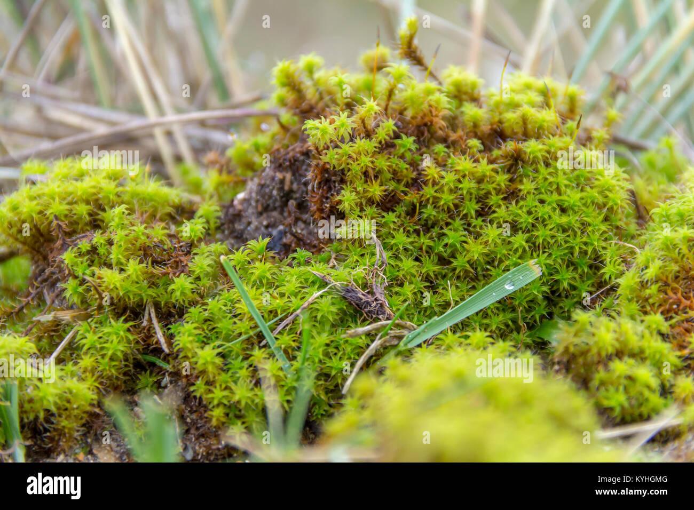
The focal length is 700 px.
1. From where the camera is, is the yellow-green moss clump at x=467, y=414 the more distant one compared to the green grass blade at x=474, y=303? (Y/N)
N
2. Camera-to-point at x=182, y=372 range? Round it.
Looking through the camera, the point at x=182, y=372 is about 6 inches away.
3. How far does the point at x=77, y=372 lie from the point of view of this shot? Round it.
The point at x=77, y=372 sits 6 inches from the camera.
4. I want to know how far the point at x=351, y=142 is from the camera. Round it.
From the lens, the point at x=351, y=142 is about 6 inches away.
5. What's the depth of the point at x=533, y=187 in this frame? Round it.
Looking through the camera, the point at x=533, y=187 is about 6 inches away.
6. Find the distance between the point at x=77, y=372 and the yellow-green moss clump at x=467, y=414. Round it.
The Euclidean distance from the point at x=77, y=372 to the yellow-green moss clump at x=467, y=414 measures 3 inches.
